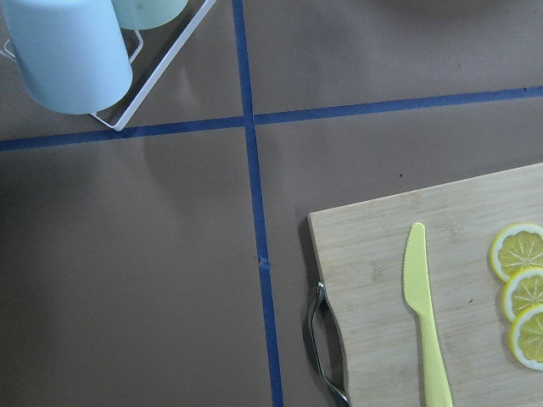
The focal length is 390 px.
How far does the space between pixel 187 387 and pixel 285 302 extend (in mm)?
117

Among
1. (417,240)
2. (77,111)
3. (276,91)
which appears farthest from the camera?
(276,91)

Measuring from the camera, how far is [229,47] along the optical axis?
0.381 m

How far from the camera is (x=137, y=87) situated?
376 millimetres

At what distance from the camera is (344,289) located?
13.90 inches

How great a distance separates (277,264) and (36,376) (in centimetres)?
24.2

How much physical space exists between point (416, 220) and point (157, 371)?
272 mm

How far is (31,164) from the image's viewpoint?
0.371 metres

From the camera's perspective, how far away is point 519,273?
1.147ft

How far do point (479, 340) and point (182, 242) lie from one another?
0.925ft

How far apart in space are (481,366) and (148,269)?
1.024 ft

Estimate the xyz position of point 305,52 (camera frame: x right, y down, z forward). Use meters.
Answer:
(0.033, -0.148, 0.381)

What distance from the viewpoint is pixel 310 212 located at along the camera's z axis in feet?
1.213

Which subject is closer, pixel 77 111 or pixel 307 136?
pixel 77 111

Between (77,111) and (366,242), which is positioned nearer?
(77,111)

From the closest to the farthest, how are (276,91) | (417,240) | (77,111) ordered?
(77,111), (417,240), (276,91)

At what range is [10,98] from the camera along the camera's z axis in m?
0.377

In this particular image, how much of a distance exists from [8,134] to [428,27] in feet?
1.366

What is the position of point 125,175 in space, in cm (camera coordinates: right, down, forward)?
(-13.8, -2.9, 37.2)

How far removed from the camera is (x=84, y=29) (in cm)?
23.6

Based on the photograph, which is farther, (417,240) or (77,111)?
(417,240)

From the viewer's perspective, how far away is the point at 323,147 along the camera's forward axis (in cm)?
37.4

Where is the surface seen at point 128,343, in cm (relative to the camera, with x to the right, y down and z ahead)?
(-13.1, 12.6, 36.0)
